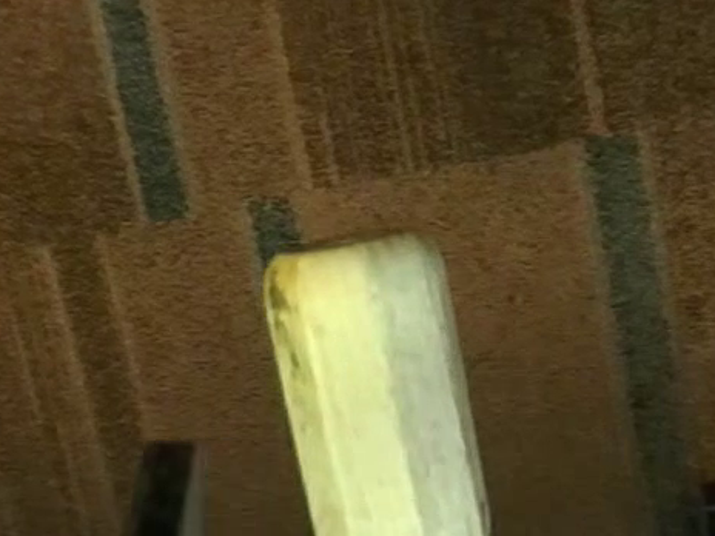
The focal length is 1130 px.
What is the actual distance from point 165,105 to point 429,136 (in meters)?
0.259

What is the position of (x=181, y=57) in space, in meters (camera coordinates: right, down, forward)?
(-0.170, -0.200, 1.093)

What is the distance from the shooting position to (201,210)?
3.653 feet

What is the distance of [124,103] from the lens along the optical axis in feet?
3.650

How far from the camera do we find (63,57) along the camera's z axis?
3.666ft

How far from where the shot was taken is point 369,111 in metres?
1.064

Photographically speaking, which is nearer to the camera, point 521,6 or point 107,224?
point 521,6

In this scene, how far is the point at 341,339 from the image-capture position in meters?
0.214

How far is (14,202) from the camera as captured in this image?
3.786 feet

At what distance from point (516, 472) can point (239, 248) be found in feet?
1.135

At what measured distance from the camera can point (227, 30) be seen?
107.9 centimetres

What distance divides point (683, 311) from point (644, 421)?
10.7cm

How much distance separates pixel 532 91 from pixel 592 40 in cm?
6.5

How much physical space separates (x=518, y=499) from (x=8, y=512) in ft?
1.828

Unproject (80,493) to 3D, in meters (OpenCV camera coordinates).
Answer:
(-0.299, 0.244, 1.191)

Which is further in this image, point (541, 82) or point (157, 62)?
point (157, 62)

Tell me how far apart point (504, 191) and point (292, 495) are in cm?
37.2

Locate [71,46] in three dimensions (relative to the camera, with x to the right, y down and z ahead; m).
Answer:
(-0.281, -0.216, 1.113)

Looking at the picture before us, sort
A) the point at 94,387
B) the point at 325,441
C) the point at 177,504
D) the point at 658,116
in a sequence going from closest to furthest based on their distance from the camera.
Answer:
the point at 177,504 → the point at 325,441 → the point at 658,116 → the point at 94,387

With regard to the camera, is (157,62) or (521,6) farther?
(157,62)

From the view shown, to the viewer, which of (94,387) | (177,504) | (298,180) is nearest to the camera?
(177,504)

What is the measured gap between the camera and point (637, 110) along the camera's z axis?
1017 mm

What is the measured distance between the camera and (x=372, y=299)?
21.3 cm
